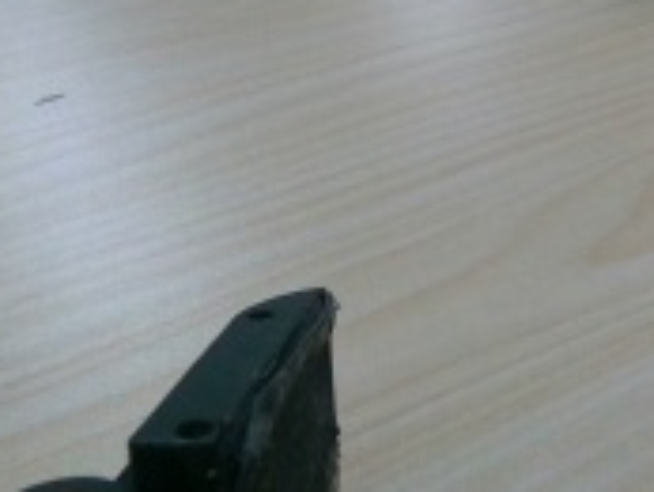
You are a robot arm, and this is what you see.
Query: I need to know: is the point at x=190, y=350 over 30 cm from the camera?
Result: nope
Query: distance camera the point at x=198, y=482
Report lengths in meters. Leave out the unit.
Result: 0.07
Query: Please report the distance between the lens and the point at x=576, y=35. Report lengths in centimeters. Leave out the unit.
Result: 29
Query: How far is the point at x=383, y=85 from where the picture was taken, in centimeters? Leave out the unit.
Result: 27
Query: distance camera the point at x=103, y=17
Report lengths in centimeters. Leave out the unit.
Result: 32
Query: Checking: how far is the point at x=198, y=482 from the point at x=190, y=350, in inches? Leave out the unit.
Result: 4
